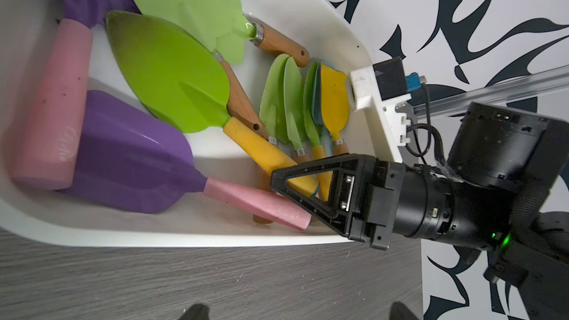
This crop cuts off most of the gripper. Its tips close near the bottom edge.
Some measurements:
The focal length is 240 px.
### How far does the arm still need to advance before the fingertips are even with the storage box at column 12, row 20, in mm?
113 mm or so.

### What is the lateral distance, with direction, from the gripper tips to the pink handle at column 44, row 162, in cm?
Close to 13.5 cm left.

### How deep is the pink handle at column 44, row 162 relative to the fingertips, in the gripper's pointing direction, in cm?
Still 6.0 cm.

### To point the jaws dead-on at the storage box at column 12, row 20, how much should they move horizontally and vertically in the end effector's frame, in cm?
Move 17.3 cm left and 10.2 cm up.

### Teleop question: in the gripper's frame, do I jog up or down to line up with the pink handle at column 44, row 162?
Move up.

